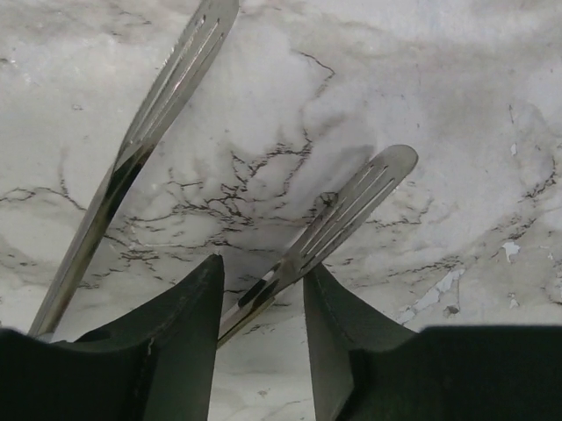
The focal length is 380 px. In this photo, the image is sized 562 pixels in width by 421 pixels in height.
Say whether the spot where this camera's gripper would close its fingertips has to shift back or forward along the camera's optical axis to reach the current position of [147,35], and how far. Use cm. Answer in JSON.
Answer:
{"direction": "back", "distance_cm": 1.8}

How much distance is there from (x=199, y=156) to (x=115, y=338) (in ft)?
0.284

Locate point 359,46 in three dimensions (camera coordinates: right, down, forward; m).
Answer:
(0.028, -0.059, 0.137)

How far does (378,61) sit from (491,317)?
0.125m

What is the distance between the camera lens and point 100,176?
14.4 cm

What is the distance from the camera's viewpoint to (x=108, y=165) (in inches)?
5.64

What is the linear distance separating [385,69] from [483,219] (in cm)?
7.5

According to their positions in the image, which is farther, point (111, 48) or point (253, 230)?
point (253, 230)

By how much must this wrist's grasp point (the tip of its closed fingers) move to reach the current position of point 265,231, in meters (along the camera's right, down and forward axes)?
(0.001, -0.012, 0.006)

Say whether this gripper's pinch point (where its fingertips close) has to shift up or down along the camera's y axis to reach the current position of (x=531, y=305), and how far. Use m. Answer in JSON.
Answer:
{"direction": "down", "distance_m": 0.023}

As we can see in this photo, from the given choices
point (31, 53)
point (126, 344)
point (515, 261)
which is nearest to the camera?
point (126, 344)

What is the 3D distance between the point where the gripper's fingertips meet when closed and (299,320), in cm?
3.7

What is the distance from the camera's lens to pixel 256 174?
147 millimetres

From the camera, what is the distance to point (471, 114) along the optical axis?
0.146 m

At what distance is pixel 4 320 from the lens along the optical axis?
15.9cm

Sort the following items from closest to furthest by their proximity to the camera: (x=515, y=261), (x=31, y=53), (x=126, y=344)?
(x=126, y=344), (x=31, y=53), (x=515, y=261)

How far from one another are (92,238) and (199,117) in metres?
0.065

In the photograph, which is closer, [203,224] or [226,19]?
[226,19]

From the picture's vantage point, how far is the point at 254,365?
0.567ft

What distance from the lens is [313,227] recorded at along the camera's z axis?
0.510 ft

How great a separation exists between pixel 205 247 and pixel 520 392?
0.440 ft

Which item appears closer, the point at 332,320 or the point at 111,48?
the point at 332,320

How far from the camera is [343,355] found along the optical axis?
5.9cm

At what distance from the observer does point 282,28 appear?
5.24 inches

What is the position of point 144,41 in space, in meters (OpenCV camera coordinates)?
(-0.047, -0.059, 0.132)

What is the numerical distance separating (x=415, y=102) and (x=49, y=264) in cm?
15.8

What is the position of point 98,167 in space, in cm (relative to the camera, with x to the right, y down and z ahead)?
(-6.9, -1.6, 14.3)
